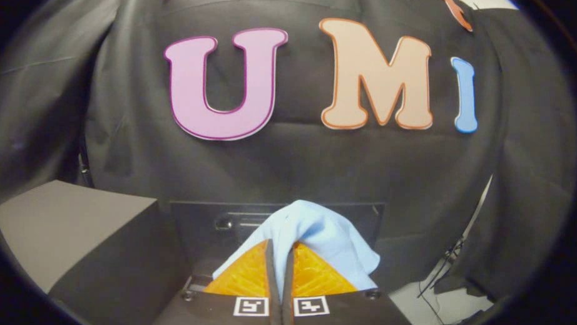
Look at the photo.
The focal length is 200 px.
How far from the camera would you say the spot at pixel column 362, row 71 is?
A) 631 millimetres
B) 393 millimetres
B
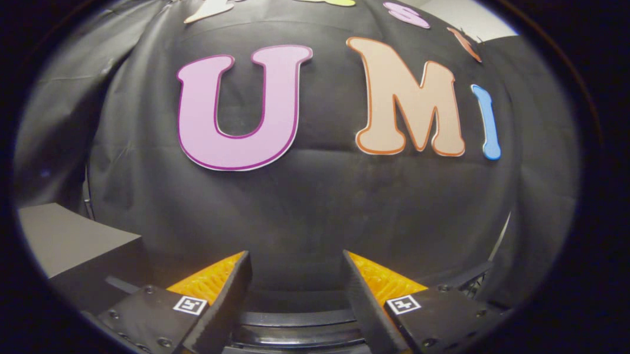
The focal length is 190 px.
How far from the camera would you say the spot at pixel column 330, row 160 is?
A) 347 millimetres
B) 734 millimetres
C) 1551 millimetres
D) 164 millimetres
A
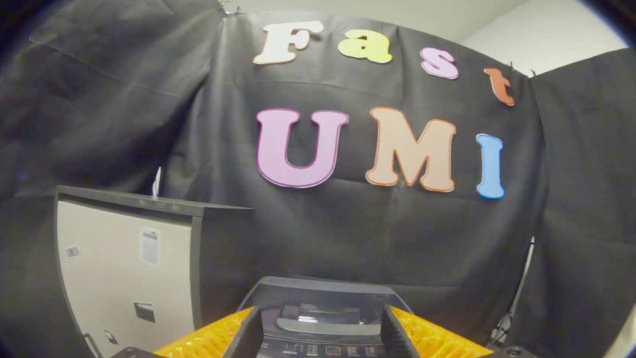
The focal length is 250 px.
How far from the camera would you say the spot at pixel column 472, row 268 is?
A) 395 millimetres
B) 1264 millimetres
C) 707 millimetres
C
